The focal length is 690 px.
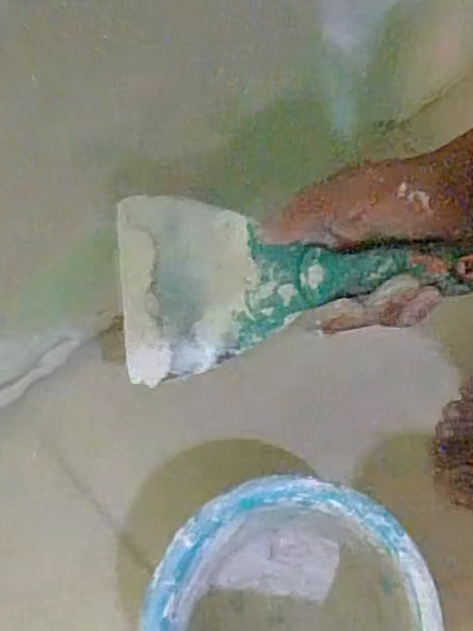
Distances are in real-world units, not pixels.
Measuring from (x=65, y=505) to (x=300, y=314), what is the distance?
0.806 ft

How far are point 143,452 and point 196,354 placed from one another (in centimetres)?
17.3

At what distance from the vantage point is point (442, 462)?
0.489m

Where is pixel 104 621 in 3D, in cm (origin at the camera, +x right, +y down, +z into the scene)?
(-8.5, 20.1, 47.8)

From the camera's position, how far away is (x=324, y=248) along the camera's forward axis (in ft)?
1.228

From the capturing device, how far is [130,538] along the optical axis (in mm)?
498

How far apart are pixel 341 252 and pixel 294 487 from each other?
0.130 metres

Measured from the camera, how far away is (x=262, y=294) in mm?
372

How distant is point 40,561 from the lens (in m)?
0.495

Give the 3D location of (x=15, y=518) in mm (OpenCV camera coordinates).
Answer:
(-152, 140, 505)

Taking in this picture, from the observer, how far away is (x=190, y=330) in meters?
0.369

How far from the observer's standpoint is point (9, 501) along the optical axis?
509 millimetres

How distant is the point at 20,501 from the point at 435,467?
0.293 metres

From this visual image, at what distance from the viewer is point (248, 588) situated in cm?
46.7

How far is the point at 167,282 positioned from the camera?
1.210 ft

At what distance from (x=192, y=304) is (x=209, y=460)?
0.600 ft

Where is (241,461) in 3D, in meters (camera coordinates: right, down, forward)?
(0.005, 0.106, 0.516)
